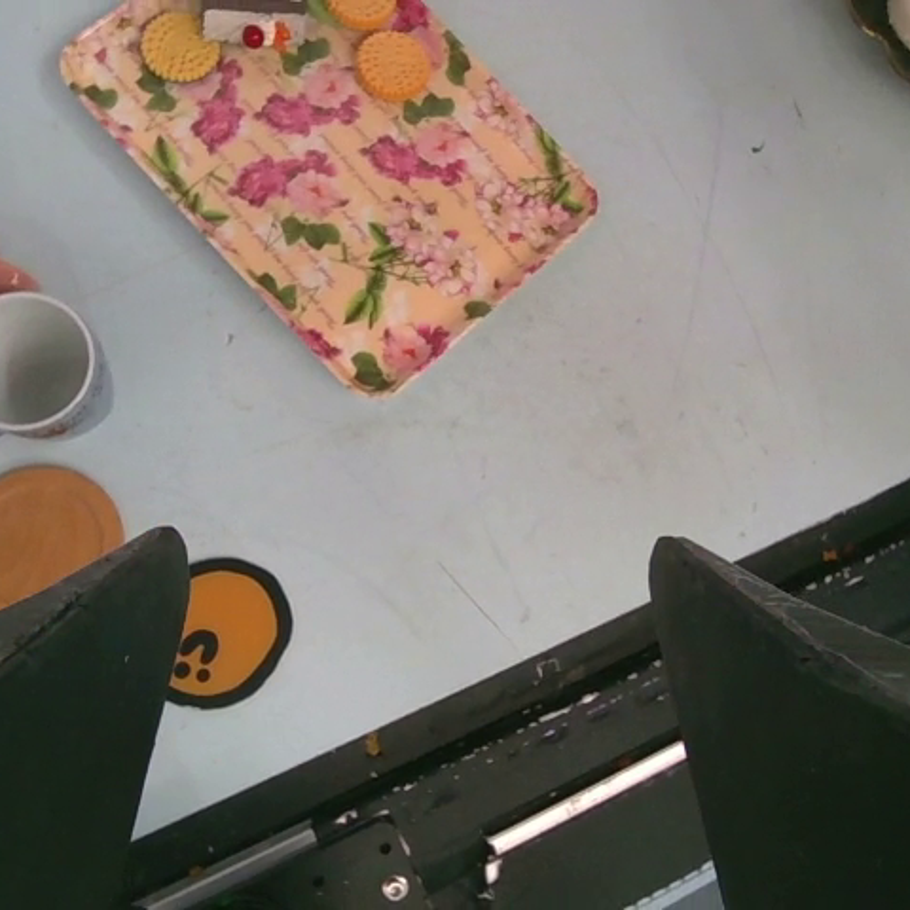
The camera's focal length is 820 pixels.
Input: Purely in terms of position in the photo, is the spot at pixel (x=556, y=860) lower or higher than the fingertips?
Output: Lower
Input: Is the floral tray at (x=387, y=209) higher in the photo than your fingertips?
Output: Yes
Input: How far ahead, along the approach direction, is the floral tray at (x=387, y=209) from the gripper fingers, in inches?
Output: 14.6 in
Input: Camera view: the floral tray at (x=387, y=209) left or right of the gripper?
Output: Left
